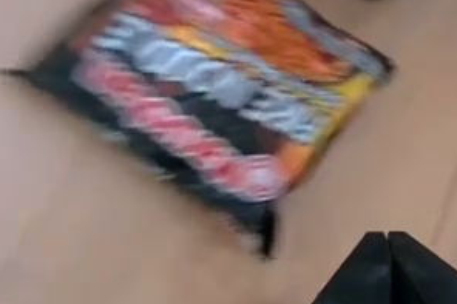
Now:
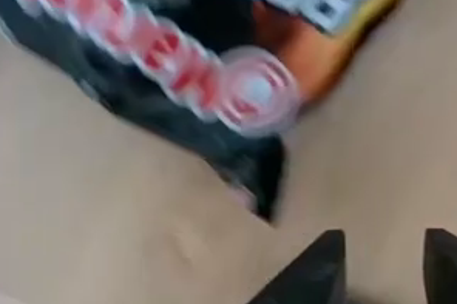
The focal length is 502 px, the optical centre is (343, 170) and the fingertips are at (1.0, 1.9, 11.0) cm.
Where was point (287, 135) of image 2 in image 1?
[278, 205]
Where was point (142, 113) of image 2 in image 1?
[194, 188]
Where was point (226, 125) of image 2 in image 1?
[244, 196]
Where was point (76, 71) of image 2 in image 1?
[155, 163]
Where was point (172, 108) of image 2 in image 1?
[212, 186]
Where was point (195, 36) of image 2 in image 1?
[232, 146]
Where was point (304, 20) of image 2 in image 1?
[290, 138]
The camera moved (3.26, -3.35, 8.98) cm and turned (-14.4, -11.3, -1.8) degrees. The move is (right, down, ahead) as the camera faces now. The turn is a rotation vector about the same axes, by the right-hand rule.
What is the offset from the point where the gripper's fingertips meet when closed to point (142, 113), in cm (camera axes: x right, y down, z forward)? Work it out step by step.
Match in image 1: (194, 188)
Lens distortion: small
With the camera's turn undone = (194, 188) rotated by (14.4, 11.3, 1.8) degrees = (297, 58)
Disparity in x = 297 - 142 = 155 px
Pixels from centre = 297 - 343 = -46 px
Depth = (focal length * move right - pixels from centre * move ahead) / disparity = (502 * 3.26 - (-46) * 8.98) / 155 = (1636.52 - (-413.08)) / 155 = 2049.6 / 155 = 13.2 cm
Right of the camera = (x - centre x) * depth / focal length = (142 - 343) * 13.2 / 502 = -5.3 cm
Down from the camera = (y - centre y) * depth / focal length = (113 - 170) * 13.2 / 502 = -1.5 cm
From the fingertips = (right, down, depth) - fingertips = (-5.3, -1.5, 13.2) - (1.0, 1.9, 11.0) = (-6.3, -3.4, 2.2) cm
Between the fingers? no
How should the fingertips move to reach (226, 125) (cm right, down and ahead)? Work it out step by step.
Match in image 1: (244, 196)
Lens distortion: small
With the camera's turn undone = (244, 196) rotated by (14.4, 11.3, 1.8) degrees = (345, 67)
Disparity in x = 345 - 226 = 119 px
Pixels from centre = 345 - 343 = 2 px
Depth = (focal length * move right - pixels from centre * move ahead) / disparity = (502 * 3.26 - 2 * 8.98) / 119 = (1636.52 - 17.96) / 119 = 1618.56 / 119 = 13.6 cm
Right of the camera = (x - centre x) * depth / focal length = (226 - 343) * 13.6 / 502 = -3.2 cm
Down from the camera = (y - centre y) * depth / focal length = (125 - 170) * 13.6 / 502 = -1.2 cm
From the fingertips = (right, down, depth) - fingertips = (-3.2, -1.2, 13.6) - (1.0, 1.9, 11.0) = (-4.2, -3.1, 2.6) cm
Between the fingers? no
